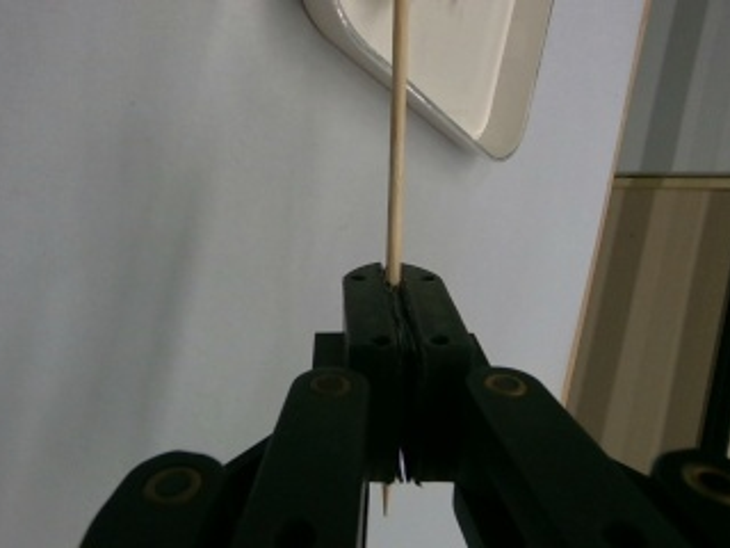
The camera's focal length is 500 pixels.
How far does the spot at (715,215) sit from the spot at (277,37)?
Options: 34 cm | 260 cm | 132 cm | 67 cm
132 cm
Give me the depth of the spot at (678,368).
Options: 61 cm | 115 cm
115 cm
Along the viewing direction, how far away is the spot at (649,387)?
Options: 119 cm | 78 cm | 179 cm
119 cm
